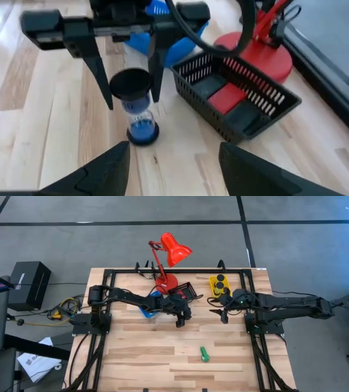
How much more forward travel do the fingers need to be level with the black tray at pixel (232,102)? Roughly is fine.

The black tray at pixel (232,102) is 0.21 metres ahead.

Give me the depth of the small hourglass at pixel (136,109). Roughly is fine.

Roughly 0.23 metres from the viewpoint.

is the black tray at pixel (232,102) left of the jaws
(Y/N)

N

